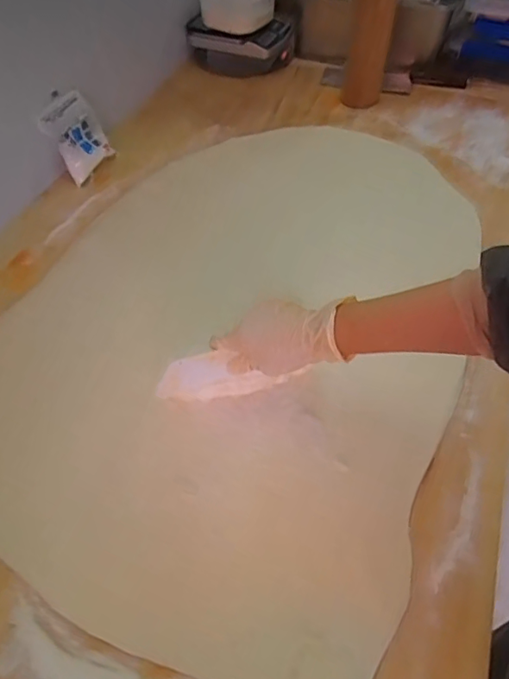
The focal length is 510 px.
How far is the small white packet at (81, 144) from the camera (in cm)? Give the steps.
Opposite edges: (50, 94), (98, 166)
Physical span ≈ 15.2 cm
Span in the image = √((98 − 50)² + (166 − 94)²) = 87 px
Depth = focal length × physical span / span in the image = 510 × 15.2 / 87 = 89.1 cm
